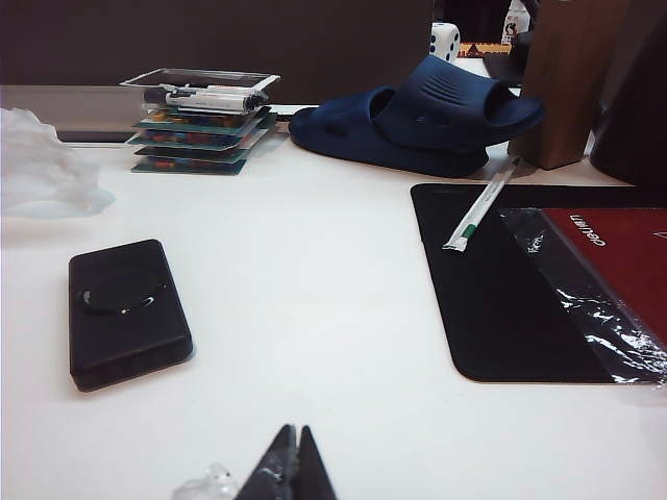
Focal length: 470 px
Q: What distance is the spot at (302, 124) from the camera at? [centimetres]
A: approx. 63.3 centimetres
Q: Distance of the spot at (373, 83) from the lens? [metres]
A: approx. 0.719 metres
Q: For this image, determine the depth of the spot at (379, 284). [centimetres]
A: approx. 37.5 centimetres
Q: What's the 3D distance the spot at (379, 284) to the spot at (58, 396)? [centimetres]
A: approx. 22.6 centimetres
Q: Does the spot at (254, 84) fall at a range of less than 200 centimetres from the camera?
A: yes
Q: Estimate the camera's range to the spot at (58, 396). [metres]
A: approx. 0.280 metres
